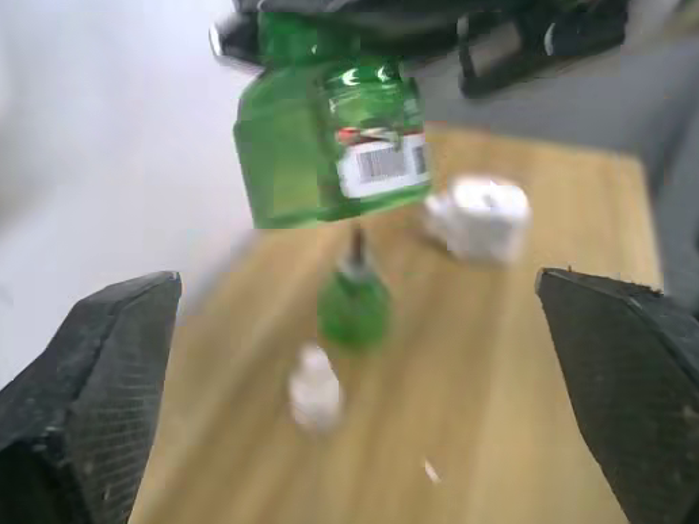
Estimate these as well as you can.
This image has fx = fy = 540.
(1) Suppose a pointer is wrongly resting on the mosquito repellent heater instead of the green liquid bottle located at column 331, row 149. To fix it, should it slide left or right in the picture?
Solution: left
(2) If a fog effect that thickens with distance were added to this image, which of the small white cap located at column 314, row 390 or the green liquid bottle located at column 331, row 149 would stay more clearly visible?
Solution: the green liquid bottle
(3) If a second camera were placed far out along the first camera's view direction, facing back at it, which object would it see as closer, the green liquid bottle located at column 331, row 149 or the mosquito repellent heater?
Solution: the mosquito repellent heater
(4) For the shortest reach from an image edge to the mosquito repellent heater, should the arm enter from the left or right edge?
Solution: right
